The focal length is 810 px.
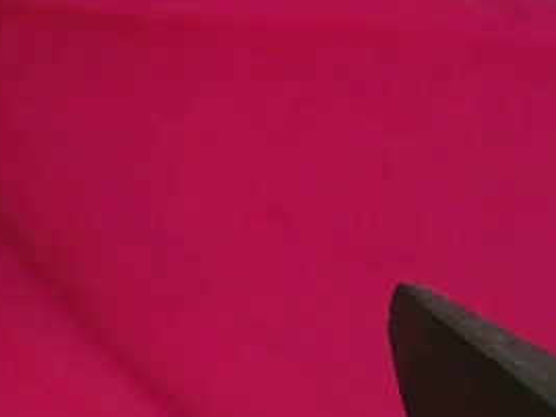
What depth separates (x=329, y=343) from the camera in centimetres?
30.7

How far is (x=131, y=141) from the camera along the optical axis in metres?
0.275

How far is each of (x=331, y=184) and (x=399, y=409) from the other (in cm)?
9.2

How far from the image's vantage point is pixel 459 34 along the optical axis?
0.316 metres

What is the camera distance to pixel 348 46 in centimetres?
30.0

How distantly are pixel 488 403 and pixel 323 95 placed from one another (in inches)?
7.85

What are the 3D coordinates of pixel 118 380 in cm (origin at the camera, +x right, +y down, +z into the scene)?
(-5.6, 6.1, 28.0)

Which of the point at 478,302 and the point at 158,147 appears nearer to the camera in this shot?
the point at 158,147

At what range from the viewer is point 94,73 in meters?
0.267

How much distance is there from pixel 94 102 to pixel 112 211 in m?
0.038

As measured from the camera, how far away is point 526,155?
33.4 centimetres

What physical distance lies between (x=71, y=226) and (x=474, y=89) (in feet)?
0.526

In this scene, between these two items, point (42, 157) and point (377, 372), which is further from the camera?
point (377, 372)

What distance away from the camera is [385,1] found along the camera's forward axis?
303mm

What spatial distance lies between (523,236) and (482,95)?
0.059 meters

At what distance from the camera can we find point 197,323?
0.945ft

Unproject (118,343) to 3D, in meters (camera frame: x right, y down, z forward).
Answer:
(-0.056, 0.048, 0.279)

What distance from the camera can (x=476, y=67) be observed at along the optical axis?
12.62 inches

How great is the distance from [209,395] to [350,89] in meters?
0.122

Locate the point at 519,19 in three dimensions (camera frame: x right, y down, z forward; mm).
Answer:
(90, -72, 326)

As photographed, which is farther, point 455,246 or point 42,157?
point 455,246
